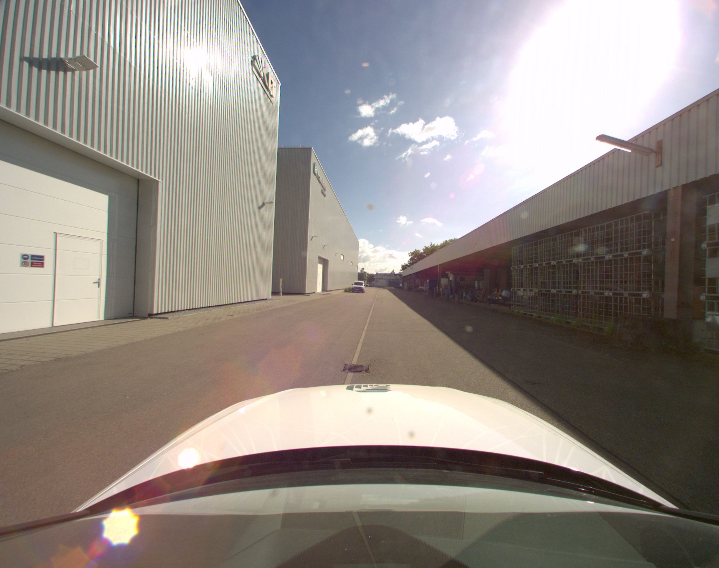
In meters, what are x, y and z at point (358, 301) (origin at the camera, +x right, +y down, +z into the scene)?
(-0.47, 1.57, 21.78)

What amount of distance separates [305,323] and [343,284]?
144ft

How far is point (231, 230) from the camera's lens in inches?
510

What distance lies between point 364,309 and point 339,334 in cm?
764

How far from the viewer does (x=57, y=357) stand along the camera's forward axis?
15.0 ft

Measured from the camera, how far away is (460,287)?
31315mm

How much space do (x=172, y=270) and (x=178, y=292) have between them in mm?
821

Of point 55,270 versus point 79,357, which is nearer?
point 79,357

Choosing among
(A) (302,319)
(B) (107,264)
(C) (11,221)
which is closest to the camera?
(C) (11,221)

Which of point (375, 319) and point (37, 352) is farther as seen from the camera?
point (375, 319)

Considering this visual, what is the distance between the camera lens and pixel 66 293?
6773 millimetres

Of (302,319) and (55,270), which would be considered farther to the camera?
(302,319)

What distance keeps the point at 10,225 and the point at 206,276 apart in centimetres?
566

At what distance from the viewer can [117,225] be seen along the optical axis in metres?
8.03

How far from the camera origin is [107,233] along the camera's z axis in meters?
7.73

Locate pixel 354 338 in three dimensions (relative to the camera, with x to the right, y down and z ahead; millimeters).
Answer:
(-287, 1583, 7715)

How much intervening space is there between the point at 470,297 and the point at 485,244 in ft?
20.5

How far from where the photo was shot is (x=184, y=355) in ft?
16.8

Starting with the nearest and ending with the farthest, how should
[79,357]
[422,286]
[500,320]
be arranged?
[79,357] < [500,320] < [422,286]

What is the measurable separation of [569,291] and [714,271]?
16.5 ft

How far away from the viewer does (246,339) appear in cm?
673

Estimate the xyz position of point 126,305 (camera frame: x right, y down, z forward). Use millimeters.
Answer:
(-7445, 716, 8398)

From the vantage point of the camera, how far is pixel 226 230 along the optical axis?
41.3 ft
